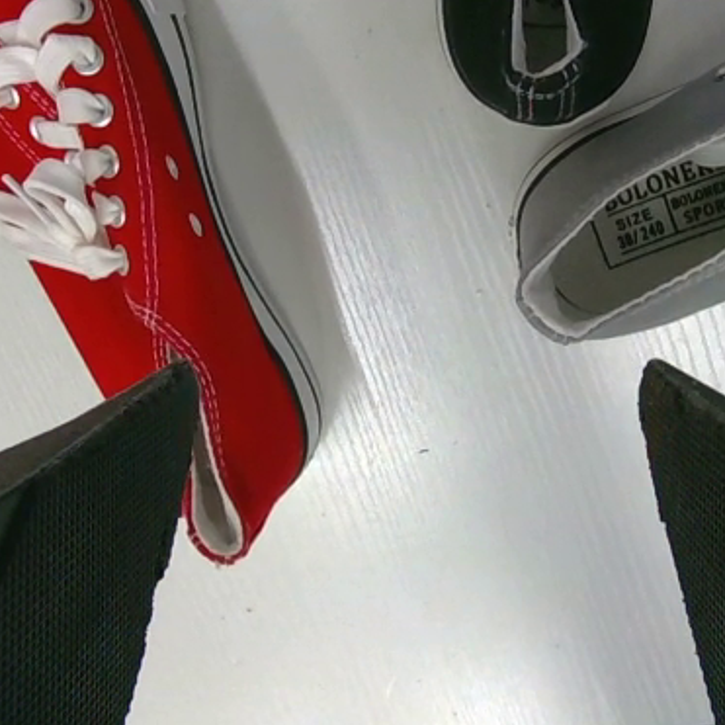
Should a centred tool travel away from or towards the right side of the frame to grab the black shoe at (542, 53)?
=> Towards
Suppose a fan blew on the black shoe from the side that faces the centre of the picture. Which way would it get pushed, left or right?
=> Right
